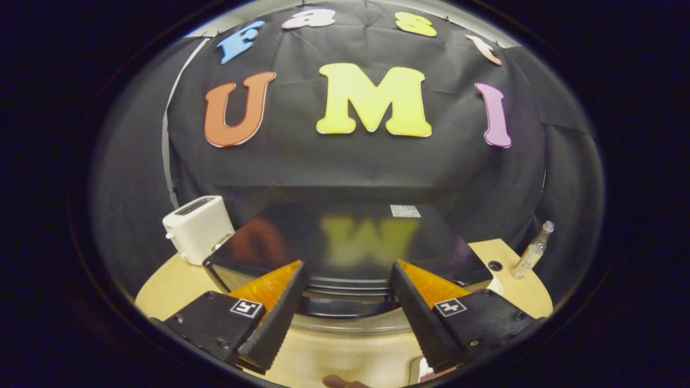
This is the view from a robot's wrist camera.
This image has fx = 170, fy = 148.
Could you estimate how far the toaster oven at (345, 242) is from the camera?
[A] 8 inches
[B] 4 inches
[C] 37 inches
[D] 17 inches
[A] 8 inches
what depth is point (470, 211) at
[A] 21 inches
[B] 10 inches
[A] 21 inches
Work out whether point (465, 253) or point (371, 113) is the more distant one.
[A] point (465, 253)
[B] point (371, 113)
[B] point (371, 113)
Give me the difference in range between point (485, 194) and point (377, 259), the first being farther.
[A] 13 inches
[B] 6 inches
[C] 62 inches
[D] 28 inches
[A] 13 inches
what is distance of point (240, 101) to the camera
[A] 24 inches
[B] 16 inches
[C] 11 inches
[B] 16 inches
